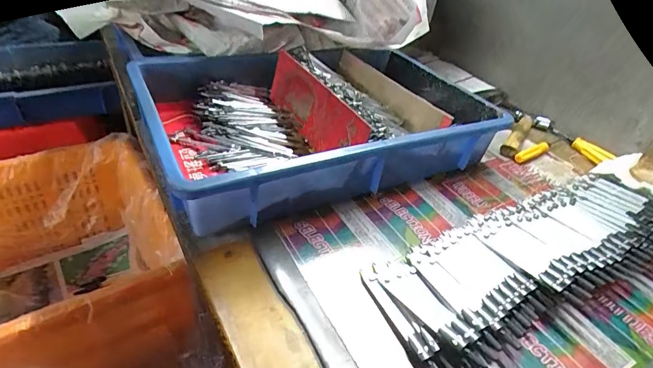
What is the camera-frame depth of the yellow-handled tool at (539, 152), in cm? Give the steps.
Opposite edges: (514, 161), (560, 140)
Physical size parallel to the image plane ≈ 7.7 cm
Size in the image = √((560 - 514)² + (161 - 140)²) = 51 px
Focal length ≈ 380 px
Distance from the camera = focal length · physical size / size in the image = 380 · 7.7 / 51 = 57.4 cm
